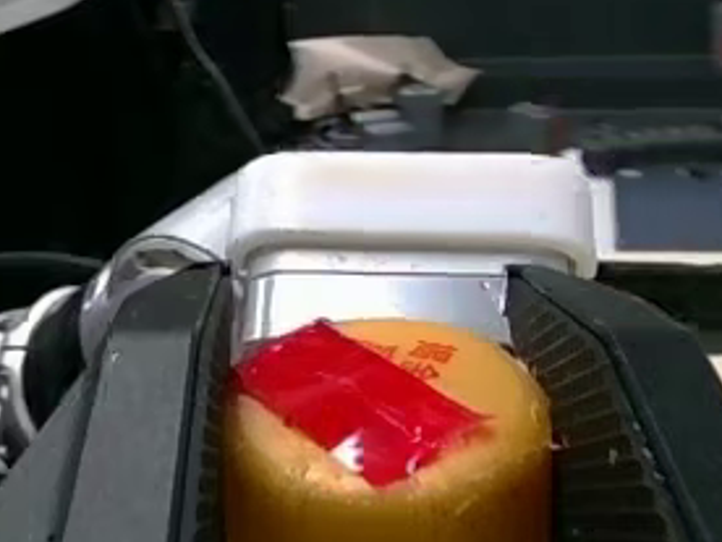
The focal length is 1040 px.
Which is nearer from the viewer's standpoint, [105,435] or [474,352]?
[105,435]

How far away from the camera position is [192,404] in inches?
2.74

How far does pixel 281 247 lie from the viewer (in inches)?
4.49

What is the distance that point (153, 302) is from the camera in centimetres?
8.2

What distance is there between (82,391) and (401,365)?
2.9 cm

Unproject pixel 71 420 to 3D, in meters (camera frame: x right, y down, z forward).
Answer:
(-0.020, 0.010, 0.071)

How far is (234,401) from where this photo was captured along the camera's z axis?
87 mm

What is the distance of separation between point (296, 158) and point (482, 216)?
0.022m

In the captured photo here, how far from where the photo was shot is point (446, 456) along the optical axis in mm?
82

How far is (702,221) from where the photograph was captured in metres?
0.949

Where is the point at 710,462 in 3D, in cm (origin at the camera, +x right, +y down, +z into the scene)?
(2.2, 1.2, 6.9)

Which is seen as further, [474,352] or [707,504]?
[474,352]

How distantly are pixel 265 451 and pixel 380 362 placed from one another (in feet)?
0.044

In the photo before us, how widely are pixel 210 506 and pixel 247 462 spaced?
0.013 meters

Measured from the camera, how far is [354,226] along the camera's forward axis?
11.2 centimetres

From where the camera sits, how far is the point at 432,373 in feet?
0.292

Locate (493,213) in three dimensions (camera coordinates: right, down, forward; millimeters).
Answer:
(14, -6, 112)

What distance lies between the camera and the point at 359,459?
0.081 m

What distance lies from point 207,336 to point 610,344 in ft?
0.098

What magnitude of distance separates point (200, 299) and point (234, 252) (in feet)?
0.110
